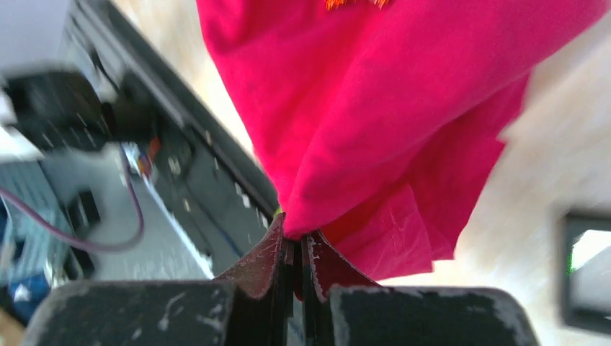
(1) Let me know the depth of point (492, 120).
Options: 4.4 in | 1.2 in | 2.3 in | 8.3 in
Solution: 8.3 in
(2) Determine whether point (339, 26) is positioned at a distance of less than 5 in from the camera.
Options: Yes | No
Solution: No
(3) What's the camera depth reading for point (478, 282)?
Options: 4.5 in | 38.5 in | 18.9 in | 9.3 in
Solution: 9.3 in
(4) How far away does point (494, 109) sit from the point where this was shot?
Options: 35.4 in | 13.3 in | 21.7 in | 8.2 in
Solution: 8.2 in
